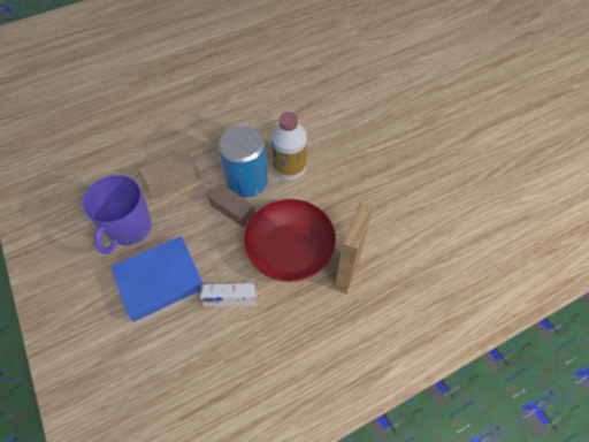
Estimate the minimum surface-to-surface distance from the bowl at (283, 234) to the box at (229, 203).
15 millimetres.
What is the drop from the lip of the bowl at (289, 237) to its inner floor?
34 millimetres.
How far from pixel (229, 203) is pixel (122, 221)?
172 millimetres.
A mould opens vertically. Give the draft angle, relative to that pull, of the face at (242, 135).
90 degrees.
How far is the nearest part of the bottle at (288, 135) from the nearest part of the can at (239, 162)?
15 millimetres.
